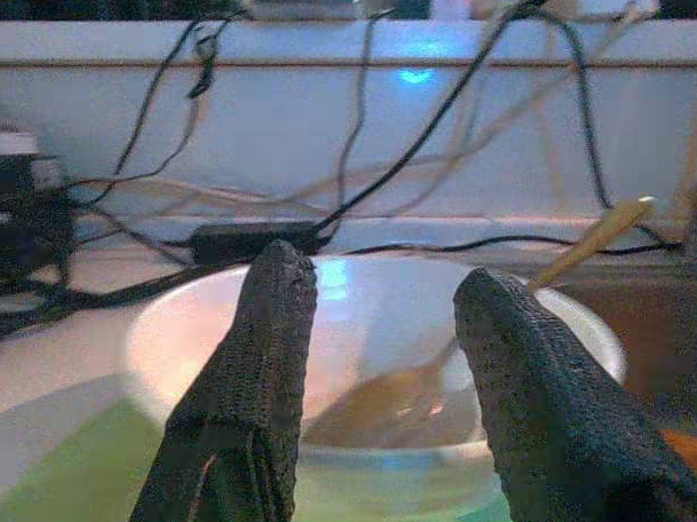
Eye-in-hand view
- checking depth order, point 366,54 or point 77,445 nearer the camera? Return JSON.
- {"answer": "point 77,445"}
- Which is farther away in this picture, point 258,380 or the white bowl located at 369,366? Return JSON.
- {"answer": "white bowl located at 369,366"}
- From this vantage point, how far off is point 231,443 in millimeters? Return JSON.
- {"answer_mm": 57}
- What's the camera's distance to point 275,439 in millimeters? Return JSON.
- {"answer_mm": 62}
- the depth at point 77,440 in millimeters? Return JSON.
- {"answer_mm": 191}
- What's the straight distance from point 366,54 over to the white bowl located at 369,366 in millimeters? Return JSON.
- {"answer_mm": 356}
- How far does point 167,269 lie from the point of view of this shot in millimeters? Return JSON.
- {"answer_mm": 459}
